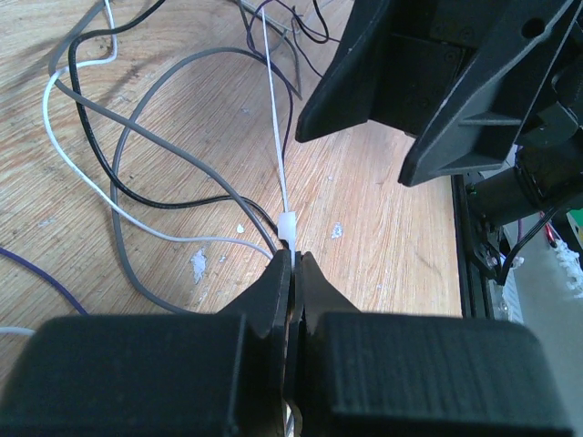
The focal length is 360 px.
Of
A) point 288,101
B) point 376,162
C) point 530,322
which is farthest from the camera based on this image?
point 530,322

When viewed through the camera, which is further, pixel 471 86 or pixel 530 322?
pixel 530 322

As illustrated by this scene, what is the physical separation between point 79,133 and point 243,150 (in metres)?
0.095

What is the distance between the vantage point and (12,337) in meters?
0.118

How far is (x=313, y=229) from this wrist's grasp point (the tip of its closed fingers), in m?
0.098

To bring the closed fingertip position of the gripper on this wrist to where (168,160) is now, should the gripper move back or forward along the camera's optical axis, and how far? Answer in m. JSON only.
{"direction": "forward", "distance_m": 0.039}

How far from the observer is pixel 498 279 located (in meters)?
0.412

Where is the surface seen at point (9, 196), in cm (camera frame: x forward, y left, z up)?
(13.4, 10.7, 0.9)

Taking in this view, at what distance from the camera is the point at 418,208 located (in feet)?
1.218

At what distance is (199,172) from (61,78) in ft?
0.255

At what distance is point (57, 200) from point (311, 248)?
14.3cm

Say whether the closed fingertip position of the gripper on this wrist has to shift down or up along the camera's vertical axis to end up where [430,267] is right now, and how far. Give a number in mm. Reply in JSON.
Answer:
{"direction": "down", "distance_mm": 27}

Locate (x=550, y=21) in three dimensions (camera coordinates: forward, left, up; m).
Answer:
(0.140, -0.102, 0.078)

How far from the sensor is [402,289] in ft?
0.940

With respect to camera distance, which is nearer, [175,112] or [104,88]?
[104,88]

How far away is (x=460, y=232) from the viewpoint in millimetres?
414

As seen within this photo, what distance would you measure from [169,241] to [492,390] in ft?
0.522

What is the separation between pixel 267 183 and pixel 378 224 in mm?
117

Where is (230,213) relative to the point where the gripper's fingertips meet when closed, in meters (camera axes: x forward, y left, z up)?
(0.052, 0.028, 0.021)

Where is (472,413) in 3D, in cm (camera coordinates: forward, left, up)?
(2.9, -1.5, -1.6)

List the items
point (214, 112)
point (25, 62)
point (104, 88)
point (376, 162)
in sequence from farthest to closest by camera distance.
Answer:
1. point (376, 162)
2. point (214, 112)
3. point (104, 88)
4. point (25, 62)

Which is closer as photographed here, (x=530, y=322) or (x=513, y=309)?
(x=513, y=309)

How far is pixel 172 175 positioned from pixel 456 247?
0.327 meters

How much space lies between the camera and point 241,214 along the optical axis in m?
0.207

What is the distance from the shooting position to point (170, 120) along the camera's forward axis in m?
0.201

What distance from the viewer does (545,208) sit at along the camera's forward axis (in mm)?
399

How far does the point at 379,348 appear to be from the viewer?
0.033 meters
